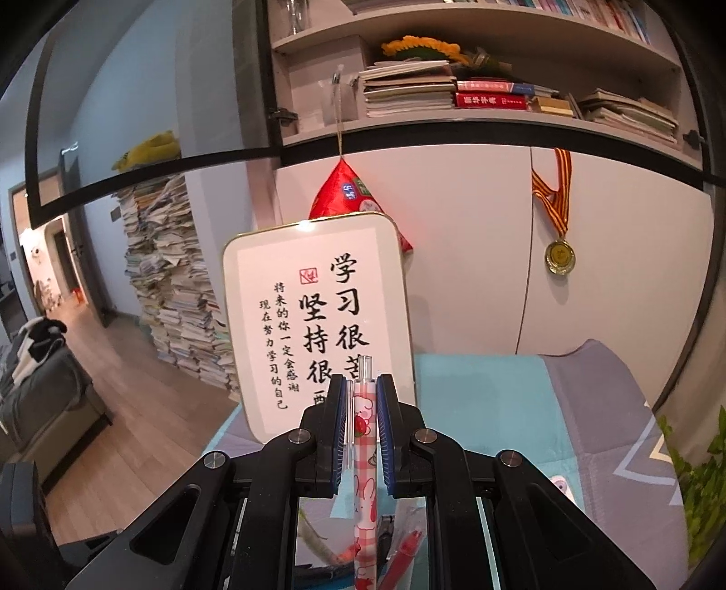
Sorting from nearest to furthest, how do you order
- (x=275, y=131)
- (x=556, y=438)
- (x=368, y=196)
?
(x=556, y=438)
(x=368, y=196)
(x=275, y=131)

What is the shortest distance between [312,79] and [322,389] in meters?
0.654

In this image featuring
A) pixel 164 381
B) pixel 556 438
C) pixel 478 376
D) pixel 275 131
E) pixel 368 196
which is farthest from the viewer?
pixel 164 381

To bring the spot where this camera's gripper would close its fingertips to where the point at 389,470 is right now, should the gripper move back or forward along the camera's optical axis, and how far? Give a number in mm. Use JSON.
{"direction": "back", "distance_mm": 63}

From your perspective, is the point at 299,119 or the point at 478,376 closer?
the point at 478,376

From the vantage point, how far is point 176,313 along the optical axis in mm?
1038

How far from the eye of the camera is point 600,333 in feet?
1.440

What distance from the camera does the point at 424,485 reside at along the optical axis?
0.060 meters

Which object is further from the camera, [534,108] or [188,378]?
[188,378]

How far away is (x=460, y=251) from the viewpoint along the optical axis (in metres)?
0.488

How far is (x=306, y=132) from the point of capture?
0.491 metres

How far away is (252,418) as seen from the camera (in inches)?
11.15

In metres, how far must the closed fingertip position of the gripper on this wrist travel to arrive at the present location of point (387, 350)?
0.146

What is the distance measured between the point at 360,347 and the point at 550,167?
437mm

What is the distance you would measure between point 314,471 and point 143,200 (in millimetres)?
1305

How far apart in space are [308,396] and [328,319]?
3.30 inches

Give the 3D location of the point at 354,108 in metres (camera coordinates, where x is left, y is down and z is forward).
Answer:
(0.015, -0.423, 0.474)

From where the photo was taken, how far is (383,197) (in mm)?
484

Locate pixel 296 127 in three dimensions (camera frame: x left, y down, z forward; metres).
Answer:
(0.153, -0.431, 0.544)

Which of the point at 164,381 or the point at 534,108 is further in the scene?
the point at 164,381

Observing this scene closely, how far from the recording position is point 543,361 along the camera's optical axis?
13.53 inches

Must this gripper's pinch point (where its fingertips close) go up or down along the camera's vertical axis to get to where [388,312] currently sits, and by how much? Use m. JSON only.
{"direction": "up", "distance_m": 0.034}

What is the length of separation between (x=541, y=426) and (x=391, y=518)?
0.235m

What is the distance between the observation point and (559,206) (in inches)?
14.51

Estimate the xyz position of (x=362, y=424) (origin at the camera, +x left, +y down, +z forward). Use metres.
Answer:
(-0.001, 0.044, 0.102)

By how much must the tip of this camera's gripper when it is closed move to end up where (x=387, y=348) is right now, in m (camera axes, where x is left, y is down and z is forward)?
(-0.025, 0.000, 0.143)

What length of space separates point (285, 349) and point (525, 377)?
1.013ft
